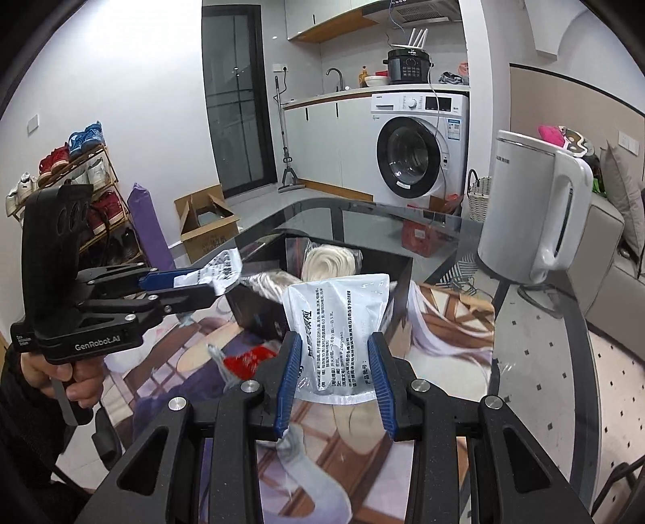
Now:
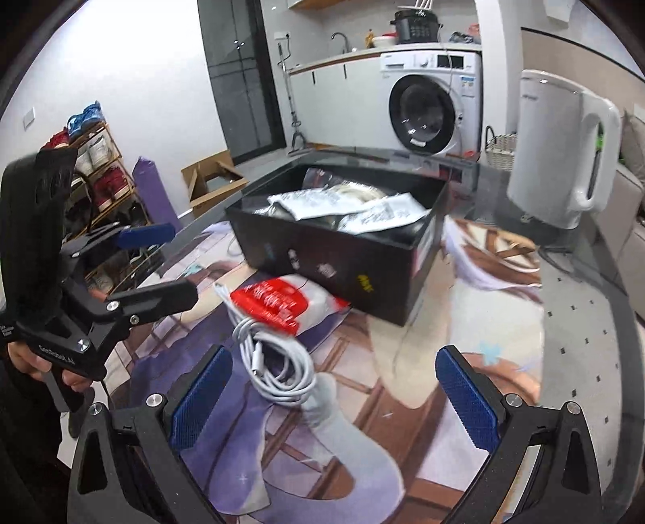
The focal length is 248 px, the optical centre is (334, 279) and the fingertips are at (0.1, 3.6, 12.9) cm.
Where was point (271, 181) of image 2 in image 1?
[261, 250]
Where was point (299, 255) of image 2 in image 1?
[283, 326]
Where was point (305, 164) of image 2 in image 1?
[290, 234]
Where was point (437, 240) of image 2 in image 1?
[400, 309]
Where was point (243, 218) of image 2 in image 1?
[236, 292]
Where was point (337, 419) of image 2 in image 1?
[303, 458]
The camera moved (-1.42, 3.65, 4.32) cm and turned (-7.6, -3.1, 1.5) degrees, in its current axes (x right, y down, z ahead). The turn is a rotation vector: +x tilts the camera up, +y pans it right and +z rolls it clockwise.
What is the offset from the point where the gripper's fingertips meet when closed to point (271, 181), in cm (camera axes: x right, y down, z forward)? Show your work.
Same point in image 1: (261, 250)
Lens distortion: too large to triangulate
Depth ≈ 24.6 cm
Right of the camera ≈ -6.7 cm
Down from the camera ≈ -10.5 cm
From the fingertips = (right, down, depth) − fingertips = (-6.7, -10.5, 24.6) − (0.1, 3.6, 12.9) = (-6.8, -14.1, 11.7) cm
Would the fingertips close on that exact spot? no
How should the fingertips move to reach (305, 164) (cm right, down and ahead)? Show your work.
Same point in image 1: (290, 234)
Lens distortion: too large to triangulate
Depth ≈ 27.0 cm
Right of the camera ≈ -3.4 cm
Down from the camera ≈ -13.6 cm
From the fingertips = (right, down, depth) − fingertips = (-3.4, -13.6, 27.0) − (0.1, 3.6, 12.9) = (-3.5, -17.2, 14.1) cm
Would the fingertips close on that exact spot? no
